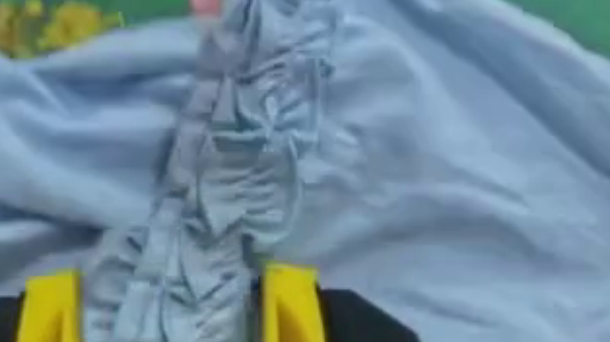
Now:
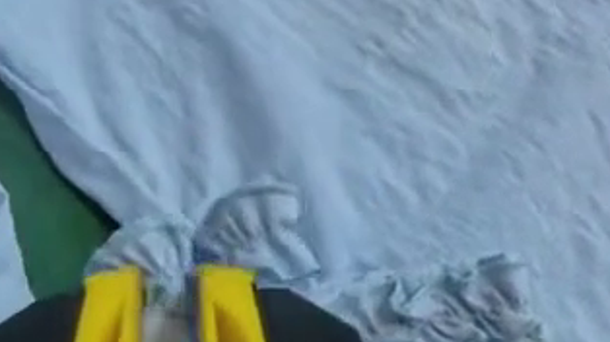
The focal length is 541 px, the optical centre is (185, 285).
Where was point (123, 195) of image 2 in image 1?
out of view
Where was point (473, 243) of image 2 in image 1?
out of view
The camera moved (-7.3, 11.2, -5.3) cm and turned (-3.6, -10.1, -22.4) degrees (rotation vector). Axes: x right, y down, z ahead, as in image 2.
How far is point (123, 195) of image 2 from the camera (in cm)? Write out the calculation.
Match in image 1: out of view, so can't triangulate
Depth: about 23.2 cm
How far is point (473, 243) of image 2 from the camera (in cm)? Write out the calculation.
Match in image 1: out of view, so can't triangulate
Depth: about 22.9 cm
